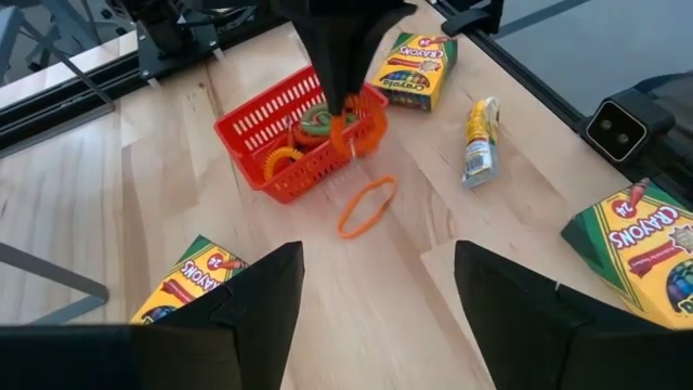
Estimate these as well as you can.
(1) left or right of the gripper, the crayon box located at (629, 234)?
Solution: Confirmed: right.
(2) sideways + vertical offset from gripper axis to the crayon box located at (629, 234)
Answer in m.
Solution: It's 0.196 m right and 0.057 m down.
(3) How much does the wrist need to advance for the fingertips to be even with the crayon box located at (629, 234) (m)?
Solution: The crayon box located at (629, 234): 0.135 m.
